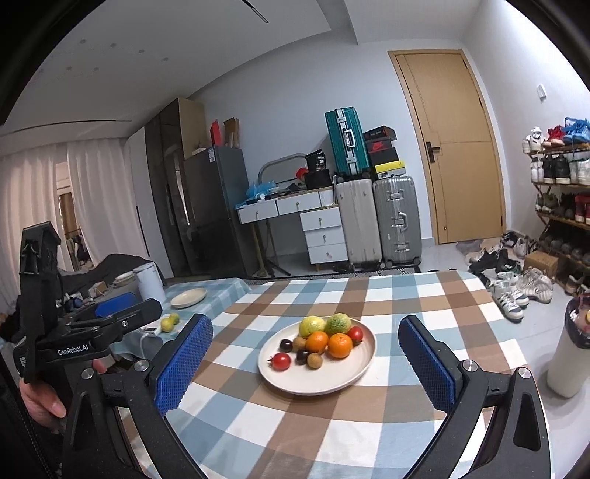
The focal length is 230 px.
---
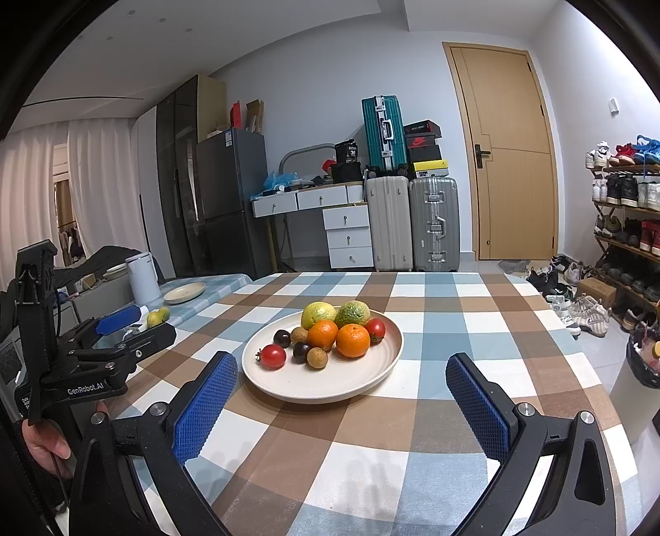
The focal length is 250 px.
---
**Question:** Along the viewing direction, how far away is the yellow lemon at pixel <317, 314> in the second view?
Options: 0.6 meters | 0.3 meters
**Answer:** 0.3 meters

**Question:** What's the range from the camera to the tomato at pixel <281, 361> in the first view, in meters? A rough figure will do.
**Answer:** 0.3 meters

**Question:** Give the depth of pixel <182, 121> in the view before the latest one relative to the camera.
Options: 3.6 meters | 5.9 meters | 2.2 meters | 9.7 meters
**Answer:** 2.2 meters

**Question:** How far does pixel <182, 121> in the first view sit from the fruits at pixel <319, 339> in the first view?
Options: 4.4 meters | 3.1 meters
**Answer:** 3.1 meters

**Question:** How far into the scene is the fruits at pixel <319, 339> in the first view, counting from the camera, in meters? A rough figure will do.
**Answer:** 0.4 meters

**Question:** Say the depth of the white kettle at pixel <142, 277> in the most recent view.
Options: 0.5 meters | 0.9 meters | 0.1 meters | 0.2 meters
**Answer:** 0.9 meters

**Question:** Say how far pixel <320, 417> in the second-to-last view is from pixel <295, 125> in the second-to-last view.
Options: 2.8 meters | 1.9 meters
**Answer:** 2.8 meters

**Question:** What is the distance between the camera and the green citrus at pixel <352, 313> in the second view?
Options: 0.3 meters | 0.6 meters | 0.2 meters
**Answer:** 0.3 meters

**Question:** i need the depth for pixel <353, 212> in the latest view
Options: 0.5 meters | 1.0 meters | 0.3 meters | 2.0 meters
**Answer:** 2.0 meters

